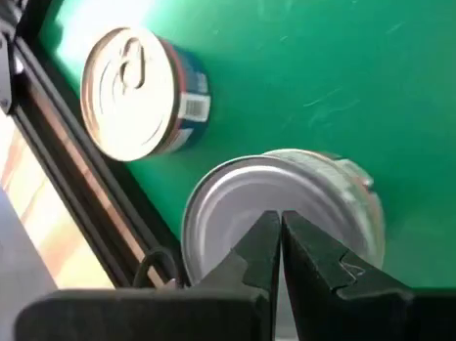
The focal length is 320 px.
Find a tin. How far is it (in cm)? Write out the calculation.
Location: (145, 88)
Opposite edges: (133, 28), (154, 154)
Apparent size = √((154 - 133)² + (154 - 28)²) = 128 px
Actual size ≈ 7.8 cm
Distance = focal length × actual size / apparent size = 320 × 7.8 / 128 = 19.5 cm
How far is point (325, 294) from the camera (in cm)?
6.0
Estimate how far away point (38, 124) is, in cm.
30.8
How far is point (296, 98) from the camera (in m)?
0.194
